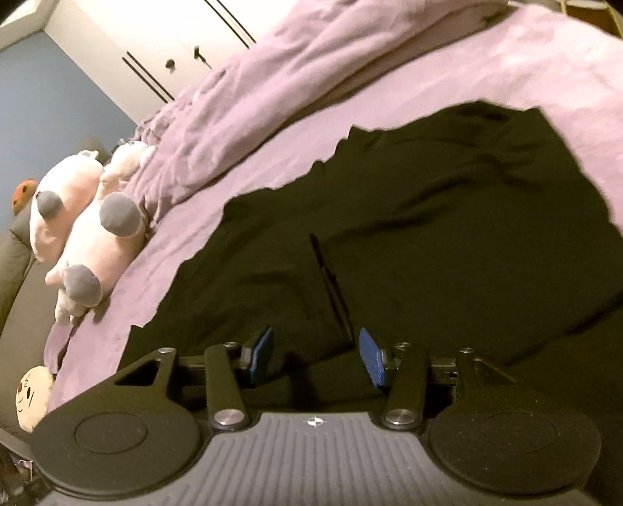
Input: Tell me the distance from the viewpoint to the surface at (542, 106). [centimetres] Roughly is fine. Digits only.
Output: 16
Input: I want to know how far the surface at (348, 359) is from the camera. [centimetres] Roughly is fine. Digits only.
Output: 14
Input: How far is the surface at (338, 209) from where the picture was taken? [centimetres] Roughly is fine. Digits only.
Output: 23
